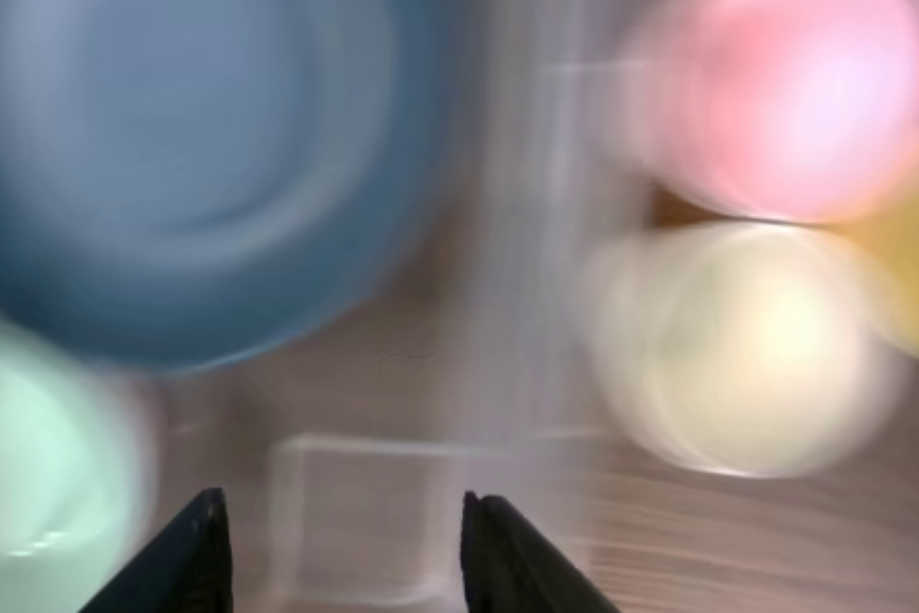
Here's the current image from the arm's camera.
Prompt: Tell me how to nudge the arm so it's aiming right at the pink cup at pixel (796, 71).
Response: 131 mm to the right, then 40 mm up

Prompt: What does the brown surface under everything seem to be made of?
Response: It seems to be made of wood, or something with a wood-grain look.

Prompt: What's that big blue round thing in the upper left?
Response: It looks like a blue plate or shallow bowl.

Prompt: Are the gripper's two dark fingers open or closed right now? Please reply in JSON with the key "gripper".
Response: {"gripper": "open"}

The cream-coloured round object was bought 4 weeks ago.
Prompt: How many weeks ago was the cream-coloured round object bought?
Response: It was bought 4 weeks ago.

